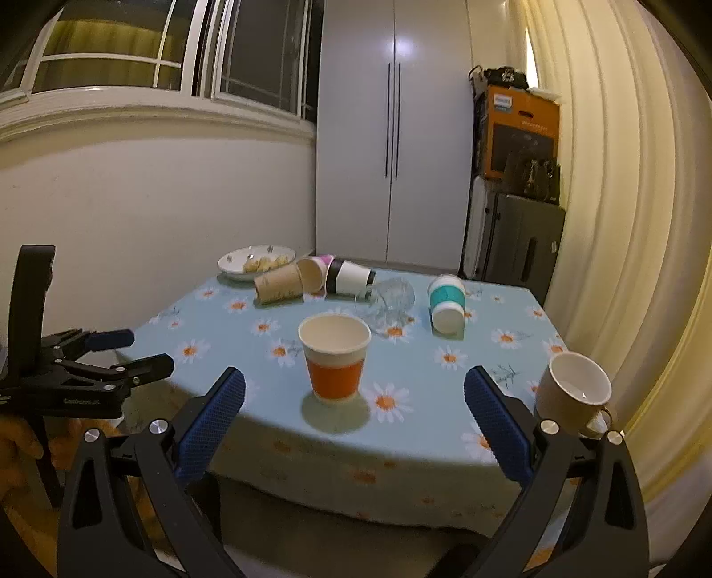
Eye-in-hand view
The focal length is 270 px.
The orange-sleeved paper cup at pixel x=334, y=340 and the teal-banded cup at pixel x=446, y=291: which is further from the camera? As for the orange-sleeved paper cup at pixel x=334, y=340 and the teal-banded cup at pixel x=446, y=291, the farther away is the teal-banded cup.
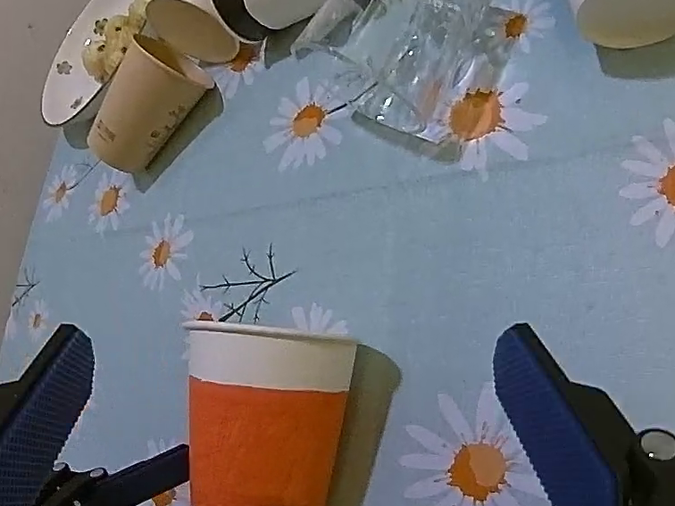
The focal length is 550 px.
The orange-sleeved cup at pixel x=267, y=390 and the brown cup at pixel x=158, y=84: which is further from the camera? As for the orange-sleeved cup at pixel x=267, y=390 and the brown cup at pixel x=158, y=84, the farther away is the brown cup.
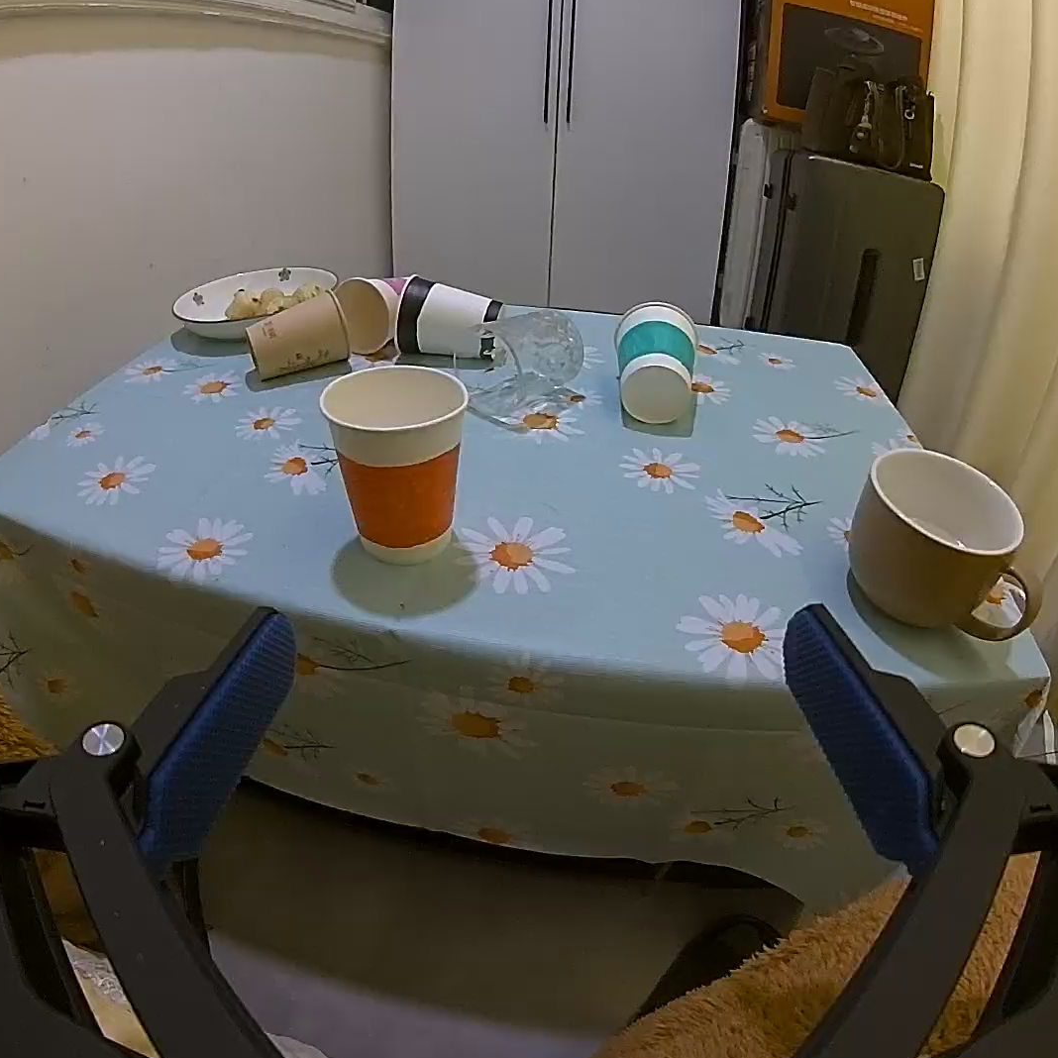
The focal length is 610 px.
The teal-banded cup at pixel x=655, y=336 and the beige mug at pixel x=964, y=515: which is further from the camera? As for the teal-banded cup at pixel x=655, y=336 and the beige mug at pixel x=964, y=515, the farther away is the teal-banded cup.
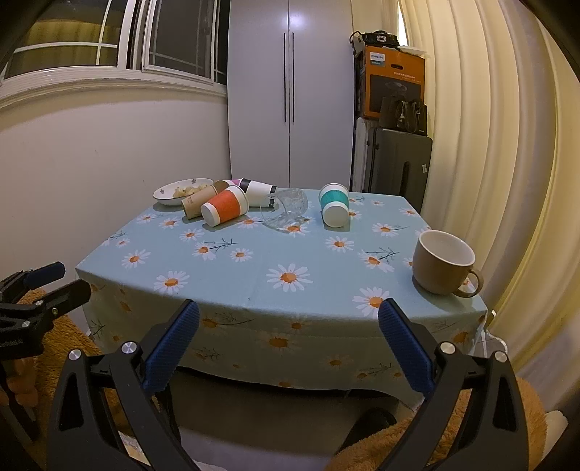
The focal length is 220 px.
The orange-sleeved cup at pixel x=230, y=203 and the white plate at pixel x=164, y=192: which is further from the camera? As for the orange-sleeved cup at pixel x=230, y=203 and the white plate at pixel x=164, y=192, the farther away is the white plate.
